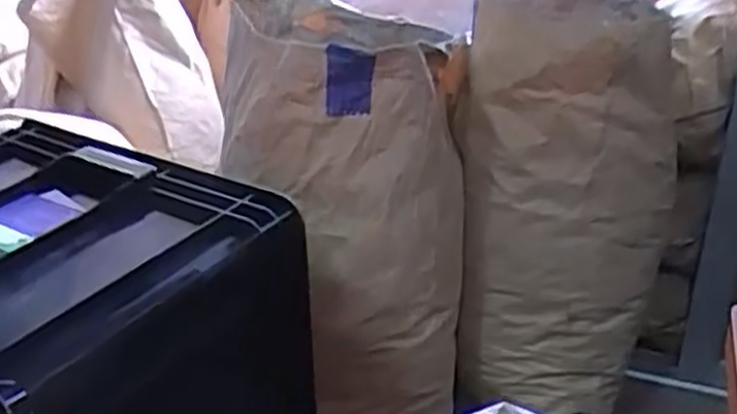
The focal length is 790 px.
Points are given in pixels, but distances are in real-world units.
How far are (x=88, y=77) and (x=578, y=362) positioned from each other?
145.4 cm

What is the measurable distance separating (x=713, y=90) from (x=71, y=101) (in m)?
1.62

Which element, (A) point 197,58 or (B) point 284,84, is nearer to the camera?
(B) point 284,84

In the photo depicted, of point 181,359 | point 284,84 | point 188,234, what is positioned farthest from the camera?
point 284,84

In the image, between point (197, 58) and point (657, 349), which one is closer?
point (657, 349)

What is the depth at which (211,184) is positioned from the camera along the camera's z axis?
0.73m

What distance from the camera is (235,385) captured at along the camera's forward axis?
621 millimetres

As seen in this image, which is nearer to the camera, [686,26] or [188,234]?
[188,234]

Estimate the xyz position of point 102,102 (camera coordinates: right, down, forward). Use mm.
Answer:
(-683, -268, 2003)

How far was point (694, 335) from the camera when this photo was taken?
1.34m

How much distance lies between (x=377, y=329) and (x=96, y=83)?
131.7 cm

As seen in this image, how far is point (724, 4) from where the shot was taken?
1.13 metres

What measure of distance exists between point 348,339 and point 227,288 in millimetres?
393

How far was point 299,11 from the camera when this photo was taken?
1139mm

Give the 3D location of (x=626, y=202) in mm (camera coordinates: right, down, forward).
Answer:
(332, -6, 1048)

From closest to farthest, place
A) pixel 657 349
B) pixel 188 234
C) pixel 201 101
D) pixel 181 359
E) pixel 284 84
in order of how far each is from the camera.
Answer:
pixel 181 359 → pixel 188 234 → pixel 284 84 → pixel 657 349 → pixel 201 101

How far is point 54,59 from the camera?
6.842 ft

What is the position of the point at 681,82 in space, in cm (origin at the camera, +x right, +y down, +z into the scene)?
(41.1, -16.5, 106.6)

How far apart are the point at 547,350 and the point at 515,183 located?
0.805 feet

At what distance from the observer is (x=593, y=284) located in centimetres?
109.8

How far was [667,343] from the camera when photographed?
1.37 meters

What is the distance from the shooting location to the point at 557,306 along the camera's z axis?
44.01 inches

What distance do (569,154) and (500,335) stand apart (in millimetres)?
277
